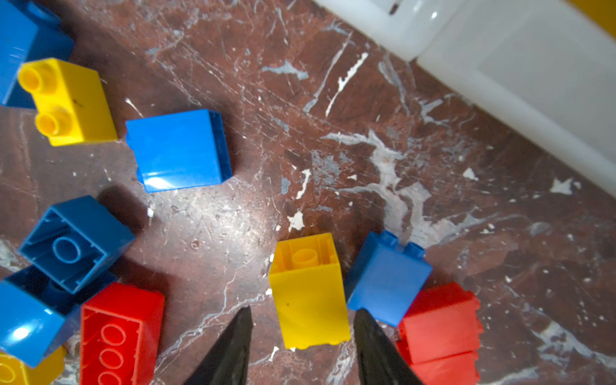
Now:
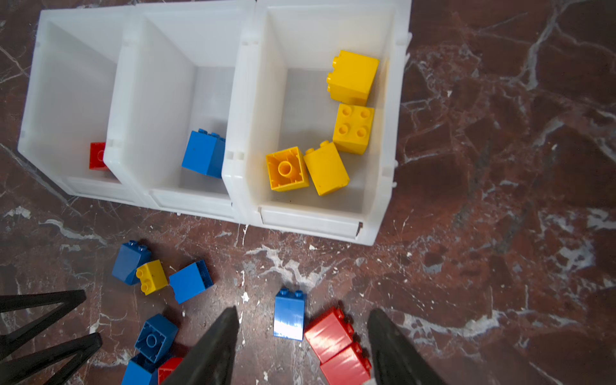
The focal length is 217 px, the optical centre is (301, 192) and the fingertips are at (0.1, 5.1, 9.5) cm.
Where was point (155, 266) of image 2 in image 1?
[84, 81]
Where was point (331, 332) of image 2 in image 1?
[452, 328]
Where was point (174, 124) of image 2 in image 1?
out of view
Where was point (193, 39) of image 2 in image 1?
out of view
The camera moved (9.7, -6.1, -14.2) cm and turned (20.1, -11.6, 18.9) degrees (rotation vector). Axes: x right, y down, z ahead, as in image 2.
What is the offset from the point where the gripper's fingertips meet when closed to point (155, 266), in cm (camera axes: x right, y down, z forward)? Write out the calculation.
Match in image 1: (84, 81)
Lens distortion: small, but non-square pixels can throw off triangulation
Depth ≈ 26.4 cm
Right of the camera ≈ -17.8 cm
Down from the camera ≈ 8.4 cm
From the fingertips = (right, down, depth) − fingertips = (-17.8, 8.4, 26.4) − (0.1, 5.1, 9.5) = (-17.9, 3.3, 16.9) cm
Between the fingers? no
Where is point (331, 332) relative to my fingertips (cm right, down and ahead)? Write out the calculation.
Match in image 1: (452, 328)
Lens distortion: small
Without the rotation = (452, 328) rotated by (-20.1, 11.6, -18.9) degrees = (692, 417)
Disparity in x = 692 − 331 = 361 px
Pixels from centre = 692 − 301 = 391 px
Depth = (focal length × move right − pixels from centre × move ahead) / disparity = (217 × 9.7 − 391 × (-14.2)) / 361 = (2104.9 − (-5552.2)) / 361 = 7657.1 / 361 = 21.2 cm
Right of the camera ≈ 2.9 cm
Down from the camera ≈ 12.7 cm
From the fingertips = (right, down, depth) − fingertips = (2.9, 12.7, 21.2) − (0.1, 5.1, 9.5) = (2.8, 7.6, 11.7) cm
Between the fingers? no
